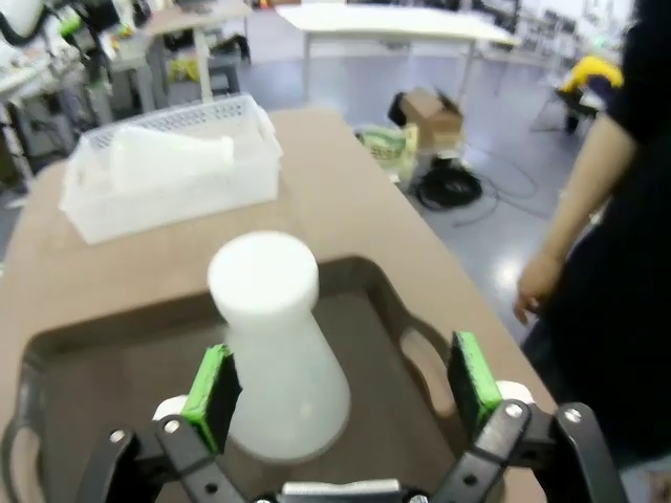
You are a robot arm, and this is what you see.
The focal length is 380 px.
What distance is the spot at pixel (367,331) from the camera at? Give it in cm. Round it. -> 35 cm
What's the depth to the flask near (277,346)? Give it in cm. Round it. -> 18 cm
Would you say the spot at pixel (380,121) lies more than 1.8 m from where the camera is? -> yes
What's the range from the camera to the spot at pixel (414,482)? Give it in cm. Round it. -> 26 cm
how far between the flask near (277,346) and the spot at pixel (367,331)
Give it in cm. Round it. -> 18 cm
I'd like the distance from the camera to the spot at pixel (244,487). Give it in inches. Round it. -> 10 in
